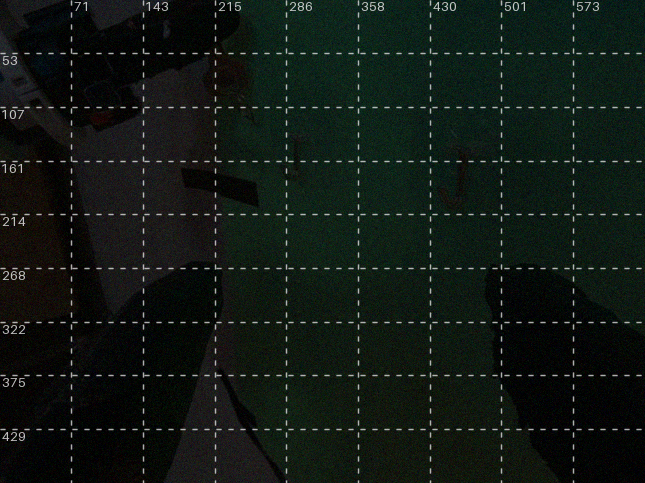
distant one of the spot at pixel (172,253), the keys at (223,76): the spot at pixel (172,253)
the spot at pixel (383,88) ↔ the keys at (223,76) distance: 12.3 cm
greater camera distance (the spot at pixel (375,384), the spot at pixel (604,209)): the spot at pixel (375,384)
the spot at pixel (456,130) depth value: 16.6 cm
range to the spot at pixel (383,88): 18.6 cm
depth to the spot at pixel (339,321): 25.5 cm
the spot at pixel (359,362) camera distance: 25.0 cm
